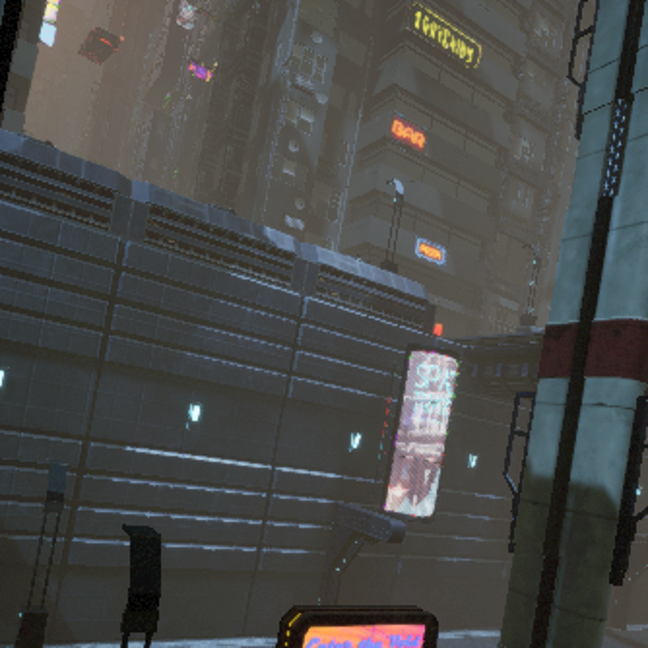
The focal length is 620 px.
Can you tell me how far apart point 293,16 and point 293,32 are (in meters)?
1.27

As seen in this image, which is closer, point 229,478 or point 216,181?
point 229,478

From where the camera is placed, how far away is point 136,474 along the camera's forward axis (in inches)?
736

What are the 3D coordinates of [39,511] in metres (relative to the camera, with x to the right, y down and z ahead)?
(-7.91, 5.33, 17.33)

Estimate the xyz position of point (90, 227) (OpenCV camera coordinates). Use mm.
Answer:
(-6685, -2568, 19226)

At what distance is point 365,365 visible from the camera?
76.4ft

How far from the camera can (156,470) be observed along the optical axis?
1897 cm

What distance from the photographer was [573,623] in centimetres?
1020

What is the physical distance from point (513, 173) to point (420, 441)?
2510 cm

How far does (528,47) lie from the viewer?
43975 mm

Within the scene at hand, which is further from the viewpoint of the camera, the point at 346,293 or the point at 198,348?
the point at 346,293

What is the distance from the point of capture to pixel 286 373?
21.6 metres

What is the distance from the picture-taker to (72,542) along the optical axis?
17.7m

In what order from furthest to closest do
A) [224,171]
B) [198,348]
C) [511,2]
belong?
[511,2] > [224,171] > [198,348]

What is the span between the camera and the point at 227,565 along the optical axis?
19.8 metres

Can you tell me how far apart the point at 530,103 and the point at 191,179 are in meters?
23.7

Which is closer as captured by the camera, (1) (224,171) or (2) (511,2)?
(1) (224,171)

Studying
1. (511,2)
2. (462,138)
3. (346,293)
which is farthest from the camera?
(511,2)

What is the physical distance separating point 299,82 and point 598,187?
83.1ft

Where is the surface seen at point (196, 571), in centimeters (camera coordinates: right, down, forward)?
(-412, 810, 1946)

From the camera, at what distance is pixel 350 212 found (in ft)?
126

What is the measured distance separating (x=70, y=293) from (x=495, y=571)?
2001cm

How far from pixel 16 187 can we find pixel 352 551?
48.9 feet
